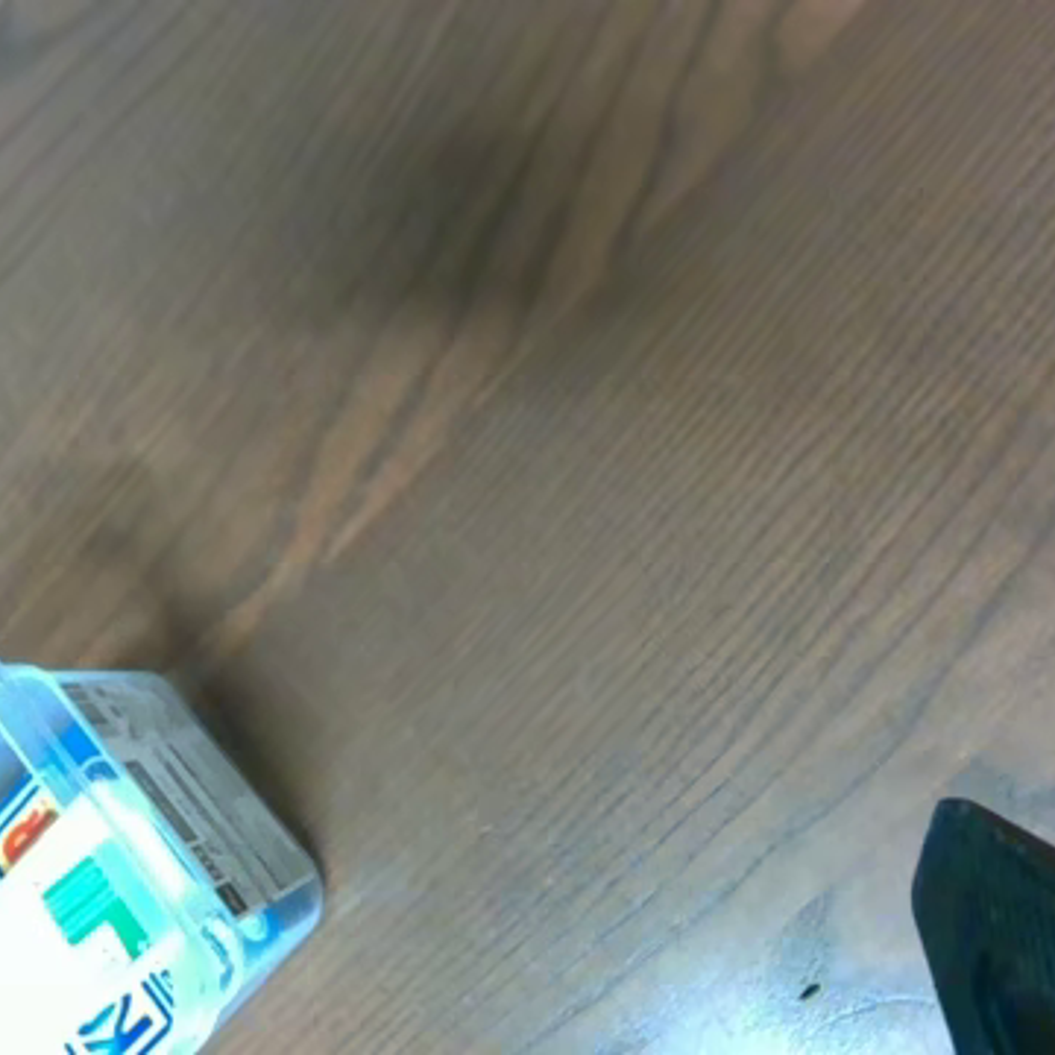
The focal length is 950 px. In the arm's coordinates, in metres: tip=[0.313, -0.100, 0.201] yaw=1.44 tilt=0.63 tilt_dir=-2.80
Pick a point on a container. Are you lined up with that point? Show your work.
Container: pixel (212, 798)
Spot straight below the gripper: (661, 719)
Gap right in the image ≈ -0.139 m
Gap up in the image ≈ -0.028 m
Image right, in the arm's axes = (cos(yaw), sin(yaw)) = (cos(1.44), sin(1.44)) = (0.130, 0.991)
Image up, in the arm's axes = (-sin(yaw), cos(yaw)) = (-0.991, 0.130)
Move = gap right · image right + gap up · image up = -0.139 · (0.130, 0.991) + (-0.028) · (-0.991, 0.130) = (0.010, -0.141) m
Goal = tip + move = (0.313, -0.100) + (0.010, -0.141) = (0.323, -0.241) m
Distance to move = √(0.010² + (-0.141)²) = 0.141 m
Lined up (within 0.02 m)? 0.141 ≥ 0.02, so no
